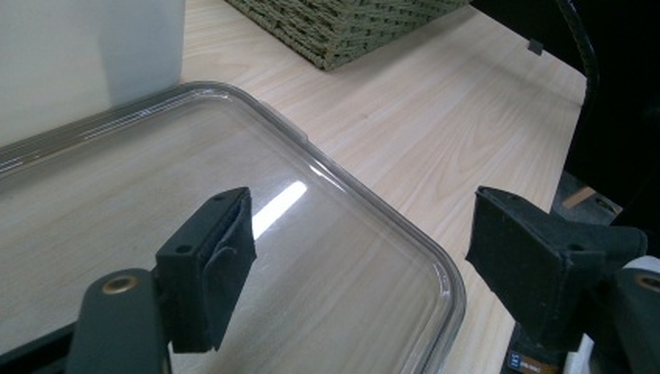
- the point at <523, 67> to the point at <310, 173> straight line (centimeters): 36.1
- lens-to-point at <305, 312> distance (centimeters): 15.0
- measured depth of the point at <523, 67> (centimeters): 41.7
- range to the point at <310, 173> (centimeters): 20.1
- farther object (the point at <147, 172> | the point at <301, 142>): point at <301, 142>
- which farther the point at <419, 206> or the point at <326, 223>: point at <419, 206>
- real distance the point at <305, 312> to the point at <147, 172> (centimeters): 10.4
